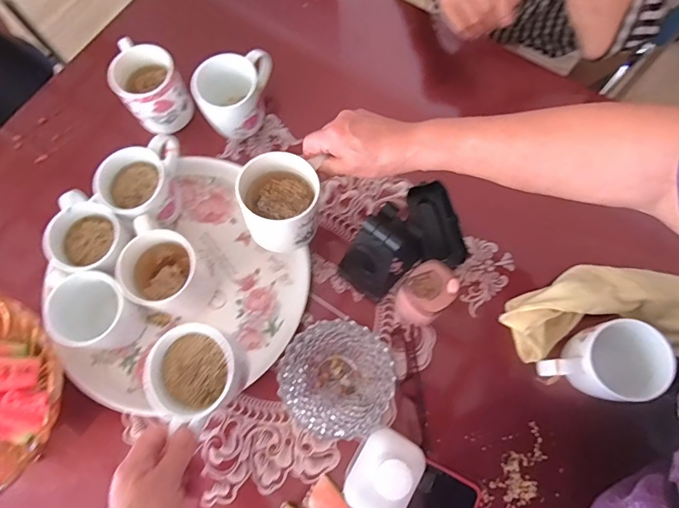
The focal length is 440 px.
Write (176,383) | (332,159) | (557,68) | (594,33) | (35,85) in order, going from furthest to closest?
(35,85), (557,68), (594,33), (332,159), (176,383)

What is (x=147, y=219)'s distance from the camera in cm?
49.0

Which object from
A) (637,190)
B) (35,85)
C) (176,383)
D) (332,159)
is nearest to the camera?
(637,190)

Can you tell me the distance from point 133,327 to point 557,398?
58.2cm

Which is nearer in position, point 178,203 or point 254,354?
point 254,354

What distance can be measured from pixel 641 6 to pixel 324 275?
0.507m

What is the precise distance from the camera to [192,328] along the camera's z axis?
0.392m

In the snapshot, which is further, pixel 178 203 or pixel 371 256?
pixel 178 203

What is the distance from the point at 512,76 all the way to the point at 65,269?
0.681 meters

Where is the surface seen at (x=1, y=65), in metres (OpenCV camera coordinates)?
(-0.750, -0.420, 0.967)

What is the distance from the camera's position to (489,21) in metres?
0.536

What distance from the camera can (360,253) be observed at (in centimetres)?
46.8

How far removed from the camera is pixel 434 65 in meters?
0.708

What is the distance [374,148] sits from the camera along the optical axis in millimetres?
406

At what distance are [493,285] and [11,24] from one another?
1.229 metres

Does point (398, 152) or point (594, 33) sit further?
point (594, 33)

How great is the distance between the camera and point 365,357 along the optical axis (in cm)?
49.2

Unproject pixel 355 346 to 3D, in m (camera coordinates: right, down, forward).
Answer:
(0.019, 0.106, 0.496)

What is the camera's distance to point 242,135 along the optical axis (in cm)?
58.4

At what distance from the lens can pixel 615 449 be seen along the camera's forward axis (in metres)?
0.576

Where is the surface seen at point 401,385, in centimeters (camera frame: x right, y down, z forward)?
(7.0, 14.7, 48.9)

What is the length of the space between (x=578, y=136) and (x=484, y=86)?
42.2cm
